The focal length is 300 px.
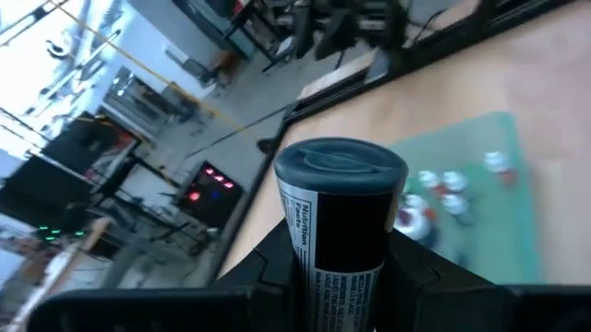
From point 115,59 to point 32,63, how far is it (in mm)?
1045

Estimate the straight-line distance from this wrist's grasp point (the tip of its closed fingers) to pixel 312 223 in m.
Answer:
0.043

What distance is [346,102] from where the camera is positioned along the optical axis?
714mm

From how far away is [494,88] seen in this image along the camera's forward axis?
43.6 cm

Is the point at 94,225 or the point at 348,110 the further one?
the point at 94,225

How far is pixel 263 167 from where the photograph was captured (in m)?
0.795

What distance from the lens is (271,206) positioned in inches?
26.79

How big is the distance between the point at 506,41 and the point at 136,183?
371.8 centimetres

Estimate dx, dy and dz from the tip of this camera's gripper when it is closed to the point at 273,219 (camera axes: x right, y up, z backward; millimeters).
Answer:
(-62, -88, -530)

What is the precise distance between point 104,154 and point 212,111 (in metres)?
2.913

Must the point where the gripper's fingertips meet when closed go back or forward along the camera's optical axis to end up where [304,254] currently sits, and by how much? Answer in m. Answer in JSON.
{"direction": "back", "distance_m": 0.038}

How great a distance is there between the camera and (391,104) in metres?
0.589

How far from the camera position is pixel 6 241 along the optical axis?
2.416 meters

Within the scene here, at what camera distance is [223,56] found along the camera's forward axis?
5.482 m

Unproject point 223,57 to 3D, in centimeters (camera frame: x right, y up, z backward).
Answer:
(-138.3, 205.5, -548.8)

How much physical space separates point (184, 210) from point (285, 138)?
209.2cm

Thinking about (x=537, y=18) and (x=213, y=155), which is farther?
(x=213, y=155)

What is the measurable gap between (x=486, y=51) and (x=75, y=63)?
5.555 metres

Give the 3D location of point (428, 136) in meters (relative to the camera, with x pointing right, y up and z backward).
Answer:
(0.166, 0.041, -0.378)

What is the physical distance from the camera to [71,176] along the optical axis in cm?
234.3

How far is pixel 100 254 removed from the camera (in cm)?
248.4

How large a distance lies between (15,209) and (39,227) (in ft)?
0.613

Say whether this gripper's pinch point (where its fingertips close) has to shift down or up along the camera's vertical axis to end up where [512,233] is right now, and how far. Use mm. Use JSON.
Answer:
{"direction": "down", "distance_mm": 48}

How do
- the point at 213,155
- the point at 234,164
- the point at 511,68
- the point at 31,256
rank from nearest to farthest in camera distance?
1. the point at 511,68
2. the point at 31,256
3. the point at 234,164
4. the point at 213,155

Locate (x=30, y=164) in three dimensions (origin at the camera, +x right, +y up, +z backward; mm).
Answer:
(-1974, 33, -2177)

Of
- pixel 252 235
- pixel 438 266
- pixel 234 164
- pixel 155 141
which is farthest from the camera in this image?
pixel 155 141
